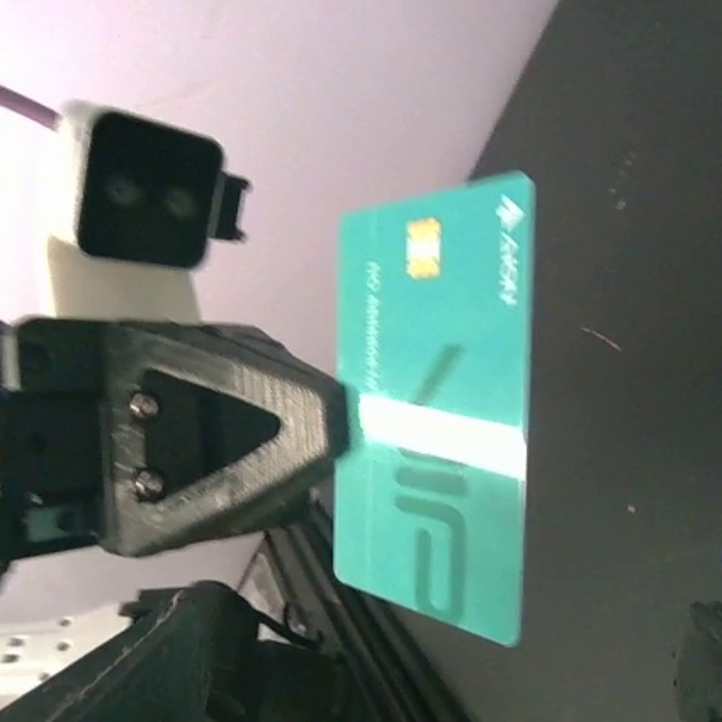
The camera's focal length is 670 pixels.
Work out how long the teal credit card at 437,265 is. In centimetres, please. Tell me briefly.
At its longest, the teal credit card at 437,265 measures roughly 8 centimetres.
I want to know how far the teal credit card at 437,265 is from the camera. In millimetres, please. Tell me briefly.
Along the camera's viewing axis, the teal credit card at 437,265 is 129 millimetres out.
